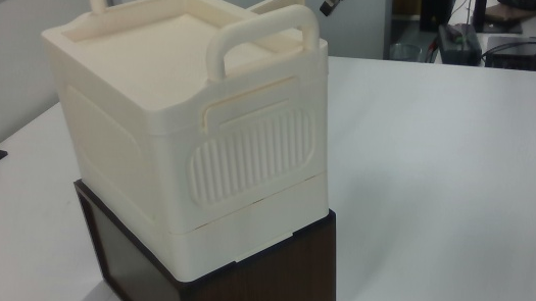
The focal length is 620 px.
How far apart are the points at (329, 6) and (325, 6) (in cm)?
0.9
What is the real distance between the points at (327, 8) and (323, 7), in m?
0.009
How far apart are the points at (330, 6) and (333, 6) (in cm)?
0.8
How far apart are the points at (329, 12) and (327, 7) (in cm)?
1.3
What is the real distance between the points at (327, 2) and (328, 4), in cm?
0.4
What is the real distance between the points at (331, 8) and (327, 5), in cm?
1.1
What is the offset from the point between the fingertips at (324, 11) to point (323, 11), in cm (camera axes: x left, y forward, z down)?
0.3, -1.2, 0.4
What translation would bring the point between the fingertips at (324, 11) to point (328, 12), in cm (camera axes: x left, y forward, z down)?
-0.7, -1.1, 0.6
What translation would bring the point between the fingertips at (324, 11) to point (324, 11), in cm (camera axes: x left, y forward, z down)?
0.1, -1.5, 0.5
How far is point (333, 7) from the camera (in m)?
1.167
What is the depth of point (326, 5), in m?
1.165
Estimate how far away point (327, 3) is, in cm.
116.2
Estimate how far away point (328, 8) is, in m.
1.166
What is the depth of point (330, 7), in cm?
116.6
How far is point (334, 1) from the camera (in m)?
1.127
